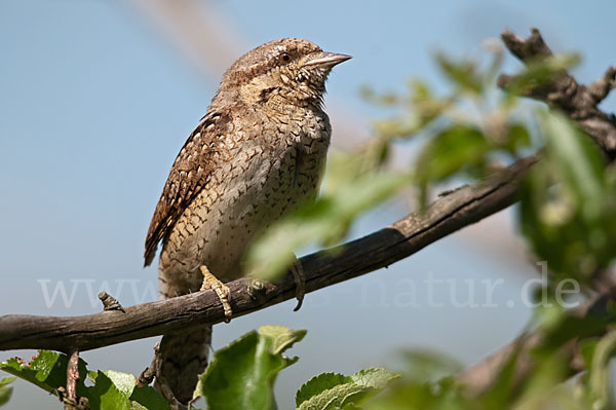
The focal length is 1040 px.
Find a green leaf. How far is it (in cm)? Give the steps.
Location: (322, 215)
Edges: (248, 270), (405, 174)
Size in pixels = sqrt((405 - 248)**2 + (270 - 174)**2) = 184 px
Actual size ~ 5.5 cm
Depth = focal length * actual size / size in pixels = 1040 * 5.5 / 184 = 31.1 cm
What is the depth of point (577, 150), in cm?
30.2
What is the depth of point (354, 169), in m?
0.323
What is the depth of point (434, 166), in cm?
31.4
